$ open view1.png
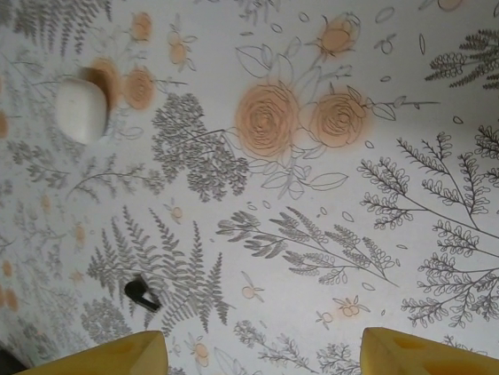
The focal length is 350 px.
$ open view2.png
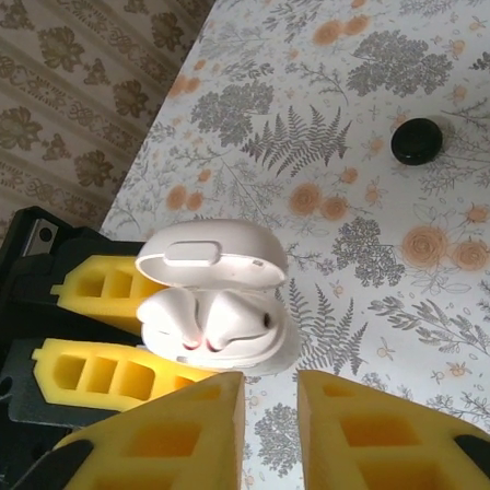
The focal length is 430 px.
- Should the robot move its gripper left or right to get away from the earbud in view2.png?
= right
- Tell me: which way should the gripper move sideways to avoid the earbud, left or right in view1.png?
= right
